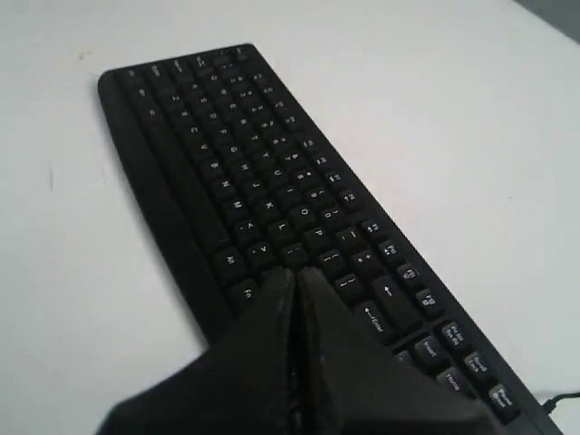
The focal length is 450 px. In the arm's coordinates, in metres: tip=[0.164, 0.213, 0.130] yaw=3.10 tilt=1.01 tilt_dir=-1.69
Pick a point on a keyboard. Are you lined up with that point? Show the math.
Keyboard: at (246, 194)
Where the gripper would land if lowered straight down: (250, 430)
Error right in the picture ≈ -0.013 m
Error up in the picture ≈ 0.138 m
Picture right, in the arm's axes = (cos(yaw), sin(yaw)) = (cos(3.10), sin(3.10)) = (-0.999, 0.042)
Picture up, in the arm's axes = (-sin(yaw), cos(yaw)) = (-0.042, -0.999)
Move = error right * picture right + error up * picture up = -0.013 * (-0.999, 0.042) + 0.138 * (-0.042, -0.999) = (0.007, -0.138) m
New position = tip + move = (0.164, 0.213) + (0.007, -0.138) = (0.171, 0.075) m
Distance to move = sqrt(0.007^2 + (-0.138)^2) = 0.138 m
Lined up (within 0.02 m)? 0.138 >= 0.02, so no
